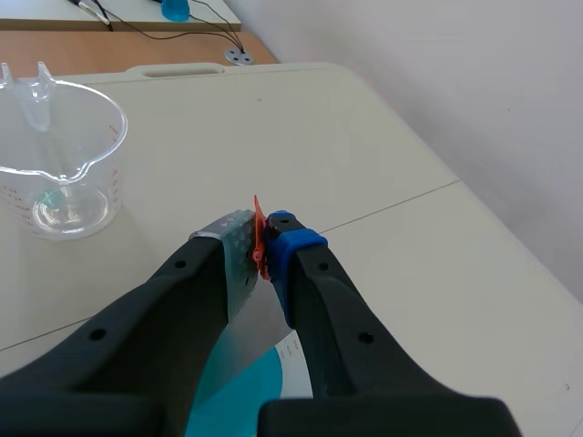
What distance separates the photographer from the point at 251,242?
0.411 ft

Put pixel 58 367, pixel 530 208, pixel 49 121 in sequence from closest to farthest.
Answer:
1. pixel 58 367
2. pixel 49 121
3. pixel 530 208

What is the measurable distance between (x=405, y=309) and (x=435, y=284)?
50 millimetres

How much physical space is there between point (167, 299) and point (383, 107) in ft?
1.64

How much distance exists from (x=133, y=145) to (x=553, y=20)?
534 mm

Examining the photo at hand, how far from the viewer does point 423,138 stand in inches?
25.83

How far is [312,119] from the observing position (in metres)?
0.45

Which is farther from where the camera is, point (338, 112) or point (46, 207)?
point (338, 112)

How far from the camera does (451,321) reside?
324 mm

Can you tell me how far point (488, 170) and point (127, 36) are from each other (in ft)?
2.64

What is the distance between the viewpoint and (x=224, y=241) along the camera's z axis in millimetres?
105

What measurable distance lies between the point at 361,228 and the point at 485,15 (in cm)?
40.2

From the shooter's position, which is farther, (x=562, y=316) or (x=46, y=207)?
(x=562, y=316)

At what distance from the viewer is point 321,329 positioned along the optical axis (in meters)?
0.08

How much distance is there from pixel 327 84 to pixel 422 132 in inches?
9.38

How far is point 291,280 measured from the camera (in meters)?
0.10

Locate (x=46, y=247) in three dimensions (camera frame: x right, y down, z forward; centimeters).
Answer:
(-18.6, 2.3, 26.0)

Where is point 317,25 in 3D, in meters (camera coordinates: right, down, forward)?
(0.045, -0.426, 0.787)

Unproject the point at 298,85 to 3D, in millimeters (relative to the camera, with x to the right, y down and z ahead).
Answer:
(2, -179, 487)

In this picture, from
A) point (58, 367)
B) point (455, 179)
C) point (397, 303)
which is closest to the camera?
point (58, 367)

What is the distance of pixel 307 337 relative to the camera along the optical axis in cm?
8.9

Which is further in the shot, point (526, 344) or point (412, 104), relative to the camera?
point (412, 104)

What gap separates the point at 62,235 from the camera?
0.26 metres
